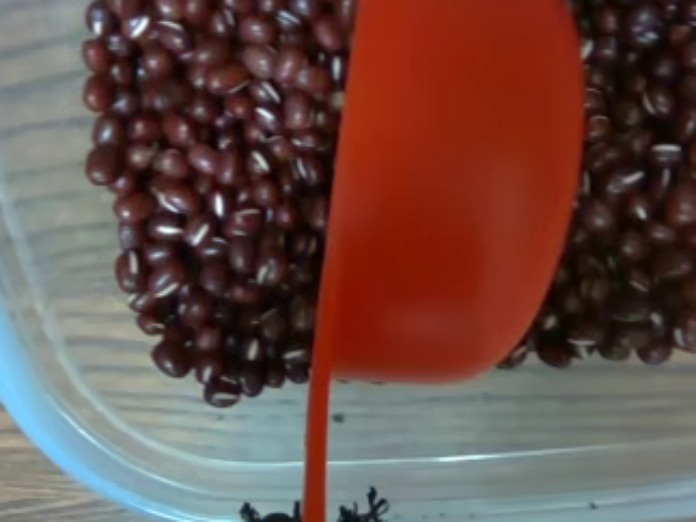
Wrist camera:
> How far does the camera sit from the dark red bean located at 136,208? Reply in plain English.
Roughly 13.7 cm from the viewpoint.
